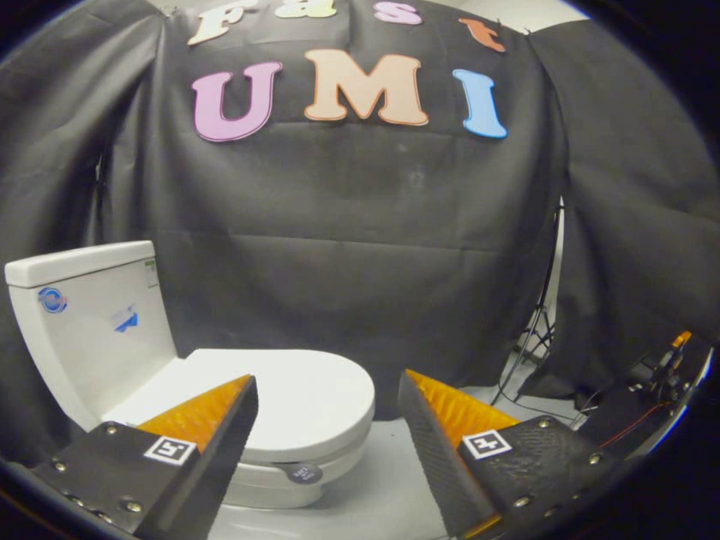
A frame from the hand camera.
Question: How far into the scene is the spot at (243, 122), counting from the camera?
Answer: 67.4 centimetres

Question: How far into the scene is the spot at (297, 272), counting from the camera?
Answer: 75.3 centimetres

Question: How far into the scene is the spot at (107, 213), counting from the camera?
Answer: 57.9 centimetres

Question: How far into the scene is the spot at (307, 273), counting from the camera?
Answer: 75.4 centimetres

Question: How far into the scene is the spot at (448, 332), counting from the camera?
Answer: 82.2 centimetres

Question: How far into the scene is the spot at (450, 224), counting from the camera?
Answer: 74.6 centimetres

